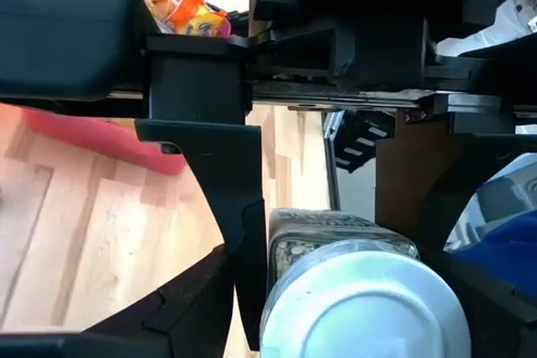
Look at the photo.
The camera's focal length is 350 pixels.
how much to nudge the hand left or right for the lid
Tell me briefly.
Looks like 5 mm right.
